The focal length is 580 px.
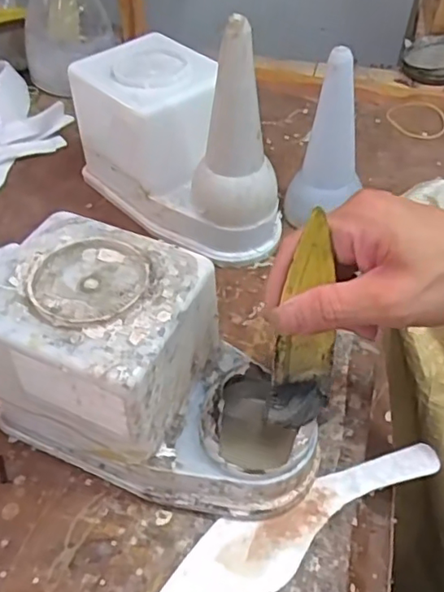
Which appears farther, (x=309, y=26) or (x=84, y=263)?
(x=309, y=26)

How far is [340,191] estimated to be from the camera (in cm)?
49.7

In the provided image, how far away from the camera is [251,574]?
32.3 centimetres

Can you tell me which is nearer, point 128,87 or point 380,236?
point 380,236

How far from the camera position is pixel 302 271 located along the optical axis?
0.953ft

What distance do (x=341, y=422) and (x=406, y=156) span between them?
1.054 feet

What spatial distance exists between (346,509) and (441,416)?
195 millimetres

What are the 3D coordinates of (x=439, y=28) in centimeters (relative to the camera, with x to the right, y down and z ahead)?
(27.1, -33.4, 72.9)

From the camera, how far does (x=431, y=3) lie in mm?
791

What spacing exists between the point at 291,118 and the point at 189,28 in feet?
2.247

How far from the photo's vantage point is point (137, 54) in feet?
1.649

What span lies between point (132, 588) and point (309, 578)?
99mm

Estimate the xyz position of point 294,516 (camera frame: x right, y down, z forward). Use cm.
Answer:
(4.3, 13.2, 34.7)

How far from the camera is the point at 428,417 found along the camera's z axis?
0.510m

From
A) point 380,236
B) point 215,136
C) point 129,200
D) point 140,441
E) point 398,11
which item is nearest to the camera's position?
point 380,236

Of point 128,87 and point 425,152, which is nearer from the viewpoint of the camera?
point 128,87

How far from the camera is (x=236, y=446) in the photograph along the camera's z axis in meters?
0.356

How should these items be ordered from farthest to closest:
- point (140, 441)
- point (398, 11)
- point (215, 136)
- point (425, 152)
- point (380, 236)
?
point (398, 11)
point (425, 152)
point (215, 136)
point (140, 441)
point (380, 236)

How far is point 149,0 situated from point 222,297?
3.075ft

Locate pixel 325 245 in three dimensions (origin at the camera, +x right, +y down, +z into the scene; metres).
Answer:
(0.050, -0.024, 0.283)

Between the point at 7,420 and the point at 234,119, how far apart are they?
0.851ft

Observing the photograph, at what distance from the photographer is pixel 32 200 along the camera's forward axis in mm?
553

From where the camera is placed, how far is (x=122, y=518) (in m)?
0.347
